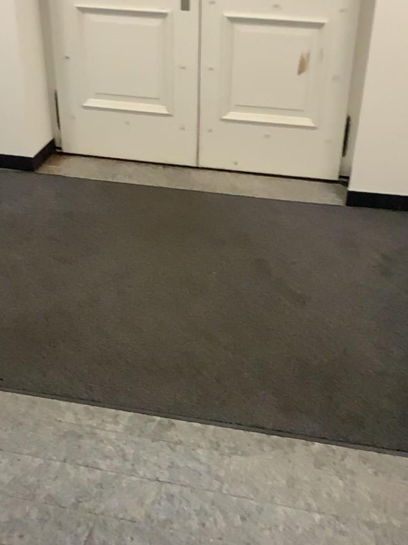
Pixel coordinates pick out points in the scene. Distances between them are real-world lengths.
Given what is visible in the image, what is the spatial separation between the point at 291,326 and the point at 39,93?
2199 mm

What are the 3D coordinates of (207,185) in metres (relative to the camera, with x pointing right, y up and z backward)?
(0.02, 0.52, -4.94)

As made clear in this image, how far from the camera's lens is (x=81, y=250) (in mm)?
4213

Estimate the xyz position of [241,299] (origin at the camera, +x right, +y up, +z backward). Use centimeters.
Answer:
(18, -13, -384)

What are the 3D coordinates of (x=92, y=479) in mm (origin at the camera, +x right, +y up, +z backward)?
(-393, -729, -2821)

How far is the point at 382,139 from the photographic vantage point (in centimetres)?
442

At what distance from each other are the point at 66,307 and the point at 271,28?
195cm

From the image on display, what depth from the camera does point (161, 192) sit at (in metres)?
4.83

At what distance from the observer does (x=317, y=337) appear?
11.7ft

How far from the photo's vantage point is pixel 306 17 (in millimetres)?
4460

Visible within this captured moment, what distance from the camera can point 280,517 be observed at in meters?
2.67

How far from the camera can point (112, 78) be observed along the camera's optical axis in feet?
16.1

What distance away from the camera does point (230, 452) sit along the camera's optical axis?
9.66 feet

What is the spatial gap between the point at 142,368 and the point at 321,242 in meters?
1.42

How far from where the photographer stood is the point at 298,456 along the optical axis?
2.93 metres
